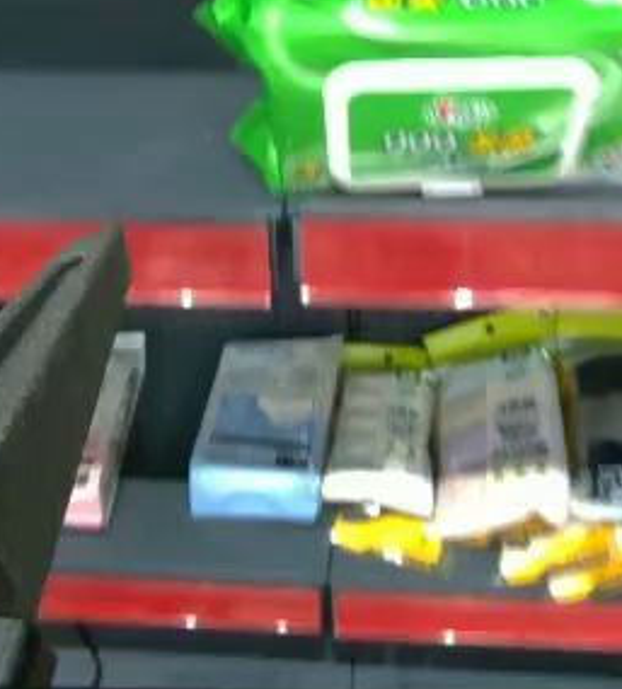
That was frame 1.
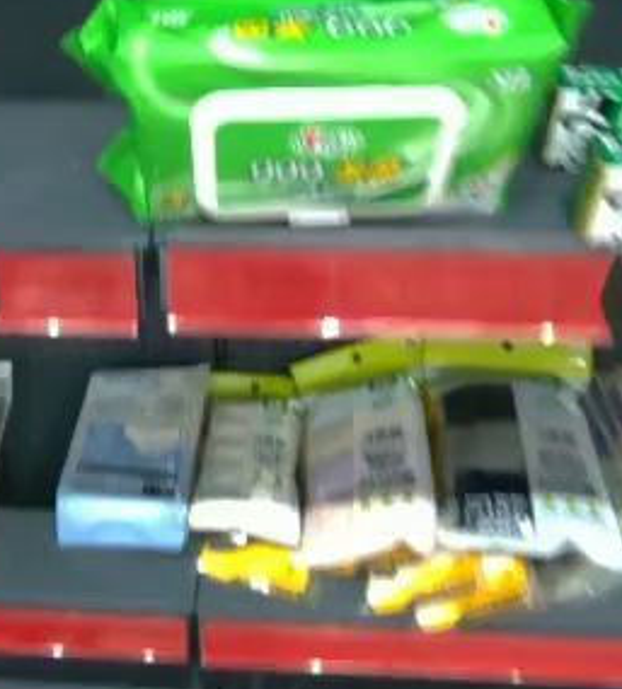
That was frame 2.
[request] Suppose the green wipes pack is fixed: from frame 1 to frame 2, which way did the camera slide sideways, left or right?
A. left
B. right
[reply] B. right
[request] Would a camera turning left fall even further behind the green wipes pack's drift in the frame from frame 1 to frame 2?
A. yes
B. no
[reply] B. no
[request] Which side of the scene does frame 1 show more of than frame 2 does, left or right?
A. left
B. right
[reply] A. left
